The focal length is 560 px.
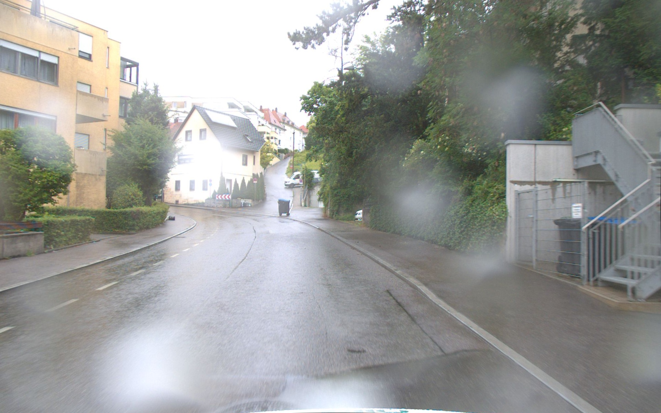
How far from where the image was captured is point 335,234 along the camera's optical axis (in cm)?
2526

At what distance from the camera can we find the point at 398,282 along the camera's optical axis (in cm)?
1110

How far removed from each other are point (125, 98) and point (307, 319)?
4036 centimetres

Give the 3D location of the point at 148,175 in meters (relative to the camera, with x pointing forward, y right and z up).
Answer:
(31.95, -10.77, 1.54)

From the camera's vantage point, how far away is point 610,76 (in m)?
16.1

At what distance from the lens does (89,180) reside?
28648 millimetres

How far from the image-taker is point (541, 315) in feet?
25.3

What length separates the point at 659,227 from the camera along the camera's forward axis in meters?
9.72

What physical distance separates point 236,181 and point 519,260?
2148 inches

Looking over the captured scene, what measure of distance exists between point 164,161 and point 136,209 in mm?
6902

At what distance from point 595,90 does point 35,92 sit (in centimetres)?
2379

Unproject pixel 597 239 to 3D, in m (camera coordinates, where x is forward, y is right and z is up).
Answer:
(9.95, 4.69, -0.63)

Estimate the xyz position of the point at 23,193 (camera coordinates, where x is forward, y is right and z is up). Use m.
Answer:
(17.40, -9.77, 0.30)

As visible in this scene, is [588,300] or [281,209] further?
[281,209]

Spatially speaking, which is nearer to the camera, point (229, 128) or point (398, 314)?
point (398, 314)

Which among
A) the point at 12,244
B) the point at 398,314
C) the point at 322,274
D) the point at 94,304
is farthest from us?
the point at 12,244

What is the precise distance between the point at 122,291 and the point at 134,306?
1419 millimetres

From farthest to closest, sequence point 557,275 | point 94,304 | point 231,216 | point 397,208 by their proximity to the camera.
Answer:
point 231,216 → point 397,208 → point 557,275 → point 94,304

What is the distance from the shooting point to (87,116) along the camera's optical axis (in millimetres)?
28557

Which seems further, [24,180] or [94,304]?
[24,180]

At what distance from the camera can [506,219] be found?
1343cm

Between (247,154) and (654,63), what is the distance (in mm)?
59189

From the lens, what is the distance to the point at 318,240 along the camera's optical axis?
2283 cm
